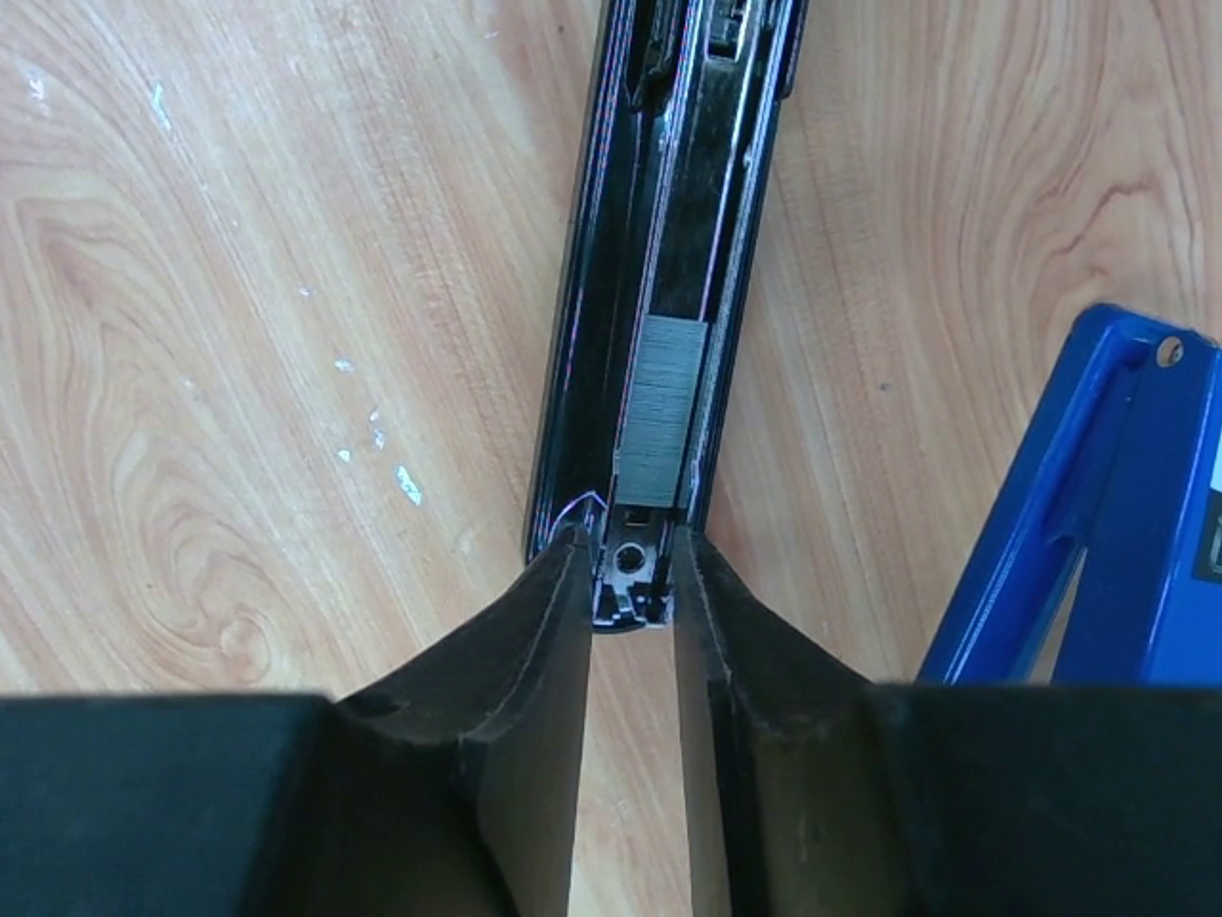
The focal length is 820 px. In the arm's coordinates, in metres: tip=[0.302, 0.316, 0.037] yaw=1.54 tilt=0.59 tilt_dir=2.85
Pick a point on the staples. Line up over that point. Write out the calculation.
Staples: at (667, 411)
Going straight down, the gripper lands at: (594, 532)
Error right in the image ≈ 0.014 m
Error up in the image ≈ 0.023 m
Image right, in the arm's axes = (cos(yaw), sin(yaw)) = (cos(1.54), sin(1.54)) = (0.031, 1.000)
Image up, in the arm's axes = (-sin(yaw), cos(yaw)) = (-1.000, 0.031)
Move = error right · image right + error up · image up = 0.014 · (0.031, 1.000) + 0.023 · (-1.000, 0.031) = (-0.023, 0.015) m
New position = tip + move = (0.302, 0.316) + (-0.023, 0.015) = (0.279, 0.331) m
Length of the move = √((-0.023)² + 0.015²) = 0.027 m
Lined up already (within 0.02 m)? 0.027 ≥ 0.02, so no
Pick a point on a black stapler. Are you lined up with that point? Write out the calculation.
Black stapler: at (673, 191)
Going straight down, the gripper lands at: (594, 532)
Error right in the image ≈ 0.015 m
Error up in the image ≈ 0.062 m
Image right, in the arm's axes = (cos(yaw), sin(yaw)) = (cos(1.54), sin(1.54)) = (0.031, 1.000)
Image up, in the arm's axes = (-sin(yaw), cos(yaw)) = (-1.000, 0.031)
Move = error right · image right + error up · image up = 0.015 · (0.031, 1.000) + 0.062 · (-1.000, 0.031) = (-0.062, 0.017) m
New position = tip + move = (0.302, 0.316) + (-0.062, 0.017) = (0.240, 0.333) m
Length of the move = √((-0.062)² + 0.017²) = 0.064 m
Lined up (within 0.02 m)? 0.064 ≥ 0.02, so no
